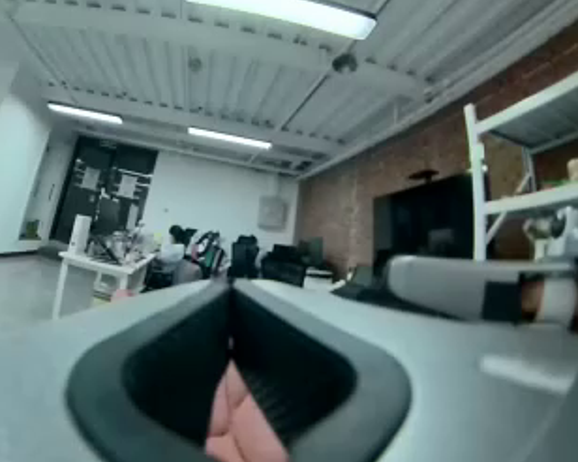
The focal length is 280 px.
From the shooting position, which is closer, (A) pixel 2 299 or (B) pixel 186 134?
(A) pixel 2 299

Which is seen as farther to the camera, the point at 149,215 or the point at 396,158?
the point at 149,215

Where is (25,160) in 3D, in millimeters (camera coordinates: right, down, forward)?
(-3903, -794, 3012)

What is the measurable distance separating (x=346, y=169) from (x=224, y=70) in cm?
227.9

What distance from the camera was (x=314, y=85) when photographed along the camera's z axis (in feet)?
9.135

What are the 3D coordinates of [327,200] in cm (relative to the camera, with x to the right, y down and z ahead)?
(61.3, -47.6, 458.3)

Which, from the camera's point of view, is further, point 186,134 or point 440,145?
point 186,134

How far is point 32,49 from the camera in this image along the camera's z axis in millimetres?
1959

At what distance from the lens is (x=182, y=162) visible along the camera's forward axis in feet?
15.354

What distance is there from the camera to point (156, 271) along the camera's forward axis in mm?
2972

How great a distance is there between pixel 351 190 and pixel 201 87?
94.49 inches

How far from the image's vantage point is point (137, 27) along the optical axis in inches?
65.50

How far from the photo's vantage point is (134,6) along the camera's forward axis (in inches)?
61.73

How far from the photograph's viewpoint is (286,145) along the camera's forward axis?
4165 millimetres

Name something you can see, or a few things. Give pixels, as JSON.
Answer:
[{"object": "pink armchair", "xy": [250, 455]}]

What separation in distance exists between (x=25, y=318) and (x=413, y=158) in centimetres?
394.2

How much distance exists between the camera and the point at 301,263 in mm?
3075

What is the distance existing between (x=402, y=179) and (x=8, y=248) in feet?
17.941
